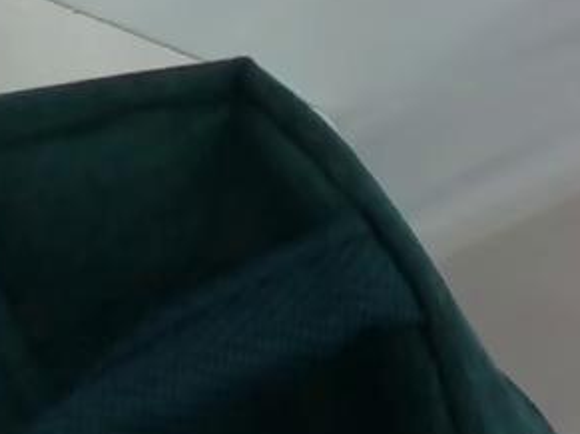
| the spot at (457,277) range from camera | 182cm |
| range the spot at (244,28) to the spot at (535,227) | 114cm |
| depth at the spot at (244,28) | 72cm |
| the spot at (535,227) camera range | 179cm |
